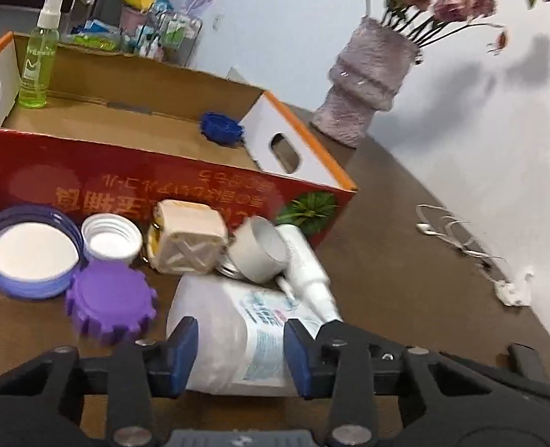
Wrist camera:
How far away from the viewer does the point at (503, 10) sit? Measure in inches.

22.8 in, roughly.

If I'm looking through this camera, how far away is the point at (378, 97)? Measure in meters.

I'd estimate 0.621 m.

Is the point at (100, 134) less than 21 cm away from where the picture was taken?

No.

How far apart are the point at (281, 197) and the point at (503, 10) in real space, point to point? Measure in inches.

Just about 27.6 in.

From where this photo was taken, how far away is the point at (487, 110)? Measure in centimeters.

Its depth is about 63.3 cm.

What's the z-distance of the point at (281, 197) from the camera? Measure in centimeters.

28.4 cm or so.

